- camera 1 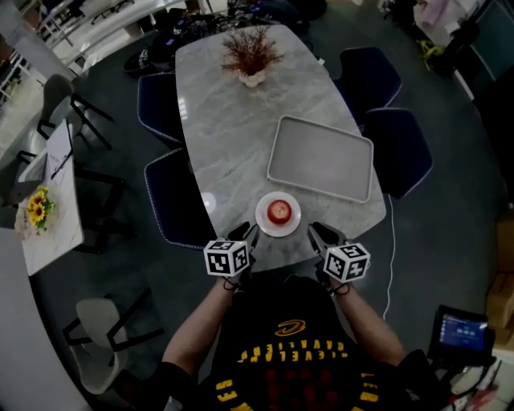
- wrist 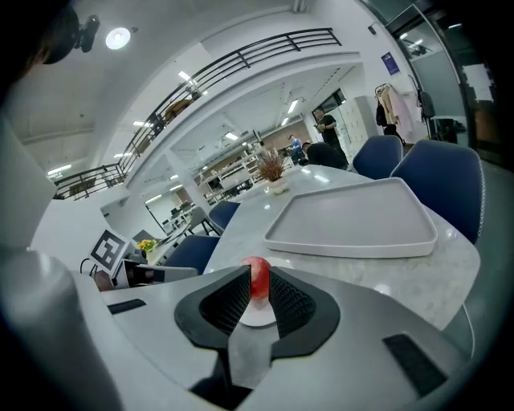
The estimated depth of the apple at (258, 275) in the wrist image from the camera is 18 cm.
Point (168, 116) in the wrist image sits 233 cm from the camera.
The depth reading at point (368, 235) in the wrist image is 19 cm.
